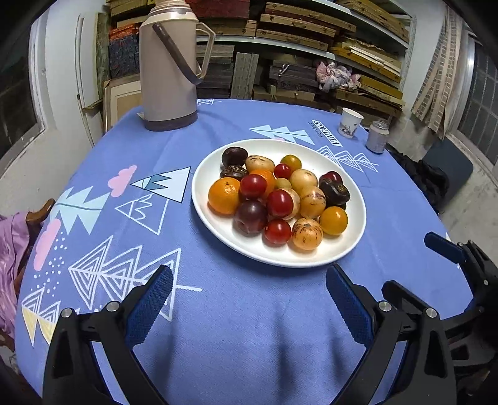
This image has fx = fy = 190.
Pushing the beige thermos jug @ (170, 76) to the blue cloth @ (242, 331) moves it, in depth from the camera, closer
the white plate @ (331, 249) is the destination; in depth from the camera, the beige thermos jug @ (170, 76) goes closer
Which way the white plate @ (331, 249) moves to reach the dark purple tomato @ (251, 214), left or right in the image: left.
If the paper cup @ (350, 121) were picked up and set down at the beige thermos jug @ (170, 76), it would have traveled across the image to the left.
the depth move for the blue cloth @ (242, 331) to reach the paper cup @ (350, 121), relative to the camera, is farther
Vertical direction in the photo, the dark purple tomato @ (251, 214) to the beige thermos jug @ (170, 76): up.
